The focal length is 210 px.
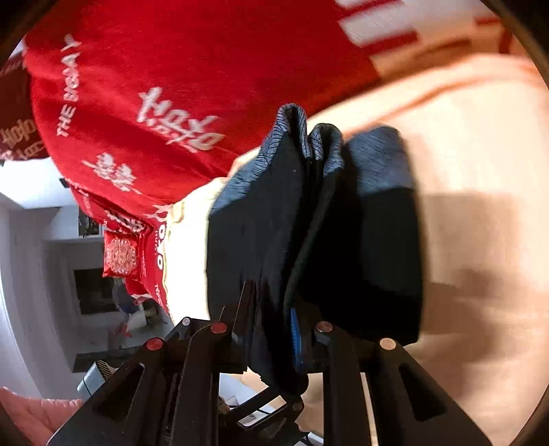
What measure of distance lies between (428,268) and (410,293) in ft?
0.119

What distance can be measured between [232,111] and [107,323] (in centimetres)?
503.3

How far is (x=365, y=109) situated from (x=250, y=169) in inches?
5.31

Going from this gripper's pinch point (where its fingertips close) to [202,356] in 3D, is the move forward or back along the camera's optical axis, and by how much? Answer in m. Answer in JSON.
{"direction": "back", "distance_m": 0.070}

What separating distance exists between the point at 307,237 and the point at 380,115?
0.152 m

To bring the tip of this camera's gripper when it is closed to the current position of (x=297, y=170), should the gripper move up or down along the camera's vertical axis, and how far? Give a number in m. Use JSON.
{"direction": "up", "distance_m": 0.071}

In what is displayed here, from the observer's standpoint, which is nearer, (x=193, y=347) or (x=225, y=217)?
(x=193, y=347)

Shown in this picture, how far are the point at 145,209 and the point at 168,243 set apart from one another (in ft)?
0.539

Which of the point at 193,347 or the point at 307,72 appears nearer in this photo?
the point at 193,347

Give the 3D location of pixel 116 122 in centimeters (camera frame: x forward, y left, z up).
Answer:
(27.8, 29.1, 20.7)

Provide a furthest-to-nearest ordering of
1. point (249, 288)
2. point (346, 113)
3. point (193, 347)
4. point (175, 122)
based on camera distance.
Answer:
point (175, 122), point (346, 113), point (249, 288), point (193, 347)

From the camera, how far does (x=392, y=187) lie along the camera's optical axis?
4.81 inches

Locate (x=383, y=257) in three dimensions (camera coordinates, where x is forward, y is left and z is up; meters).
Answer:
(0.123, -0.074, -0.016)

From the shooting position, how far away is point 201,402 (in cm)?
4.1

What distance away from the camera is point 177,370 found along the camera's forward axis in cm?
6.1

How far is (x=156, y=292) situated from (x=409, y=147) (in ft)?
3.960

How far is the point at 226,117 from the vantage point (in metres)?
0.224

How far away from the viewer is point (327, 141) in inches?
4.83

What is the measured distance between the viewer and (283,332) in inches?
3.95

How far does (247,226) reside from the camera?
0.210m

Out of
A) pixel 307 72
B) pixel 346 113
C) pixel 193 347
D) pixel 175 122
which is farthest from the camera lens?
pixel 175 122

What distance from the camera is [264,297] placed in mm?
107

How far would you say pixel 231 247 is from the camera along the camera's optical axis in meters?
0.235

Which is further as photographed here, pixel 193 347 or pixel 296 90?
pixel 296 90

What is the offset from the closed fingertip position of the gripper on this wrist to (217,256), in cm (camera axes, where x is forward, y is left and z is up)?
(13.0, 6.8, 0.6)

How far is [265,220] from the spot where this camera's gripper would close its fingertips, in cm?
7.4

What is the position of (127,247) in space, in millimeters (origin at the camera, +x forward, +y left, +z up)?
(1401, 1140, -119)
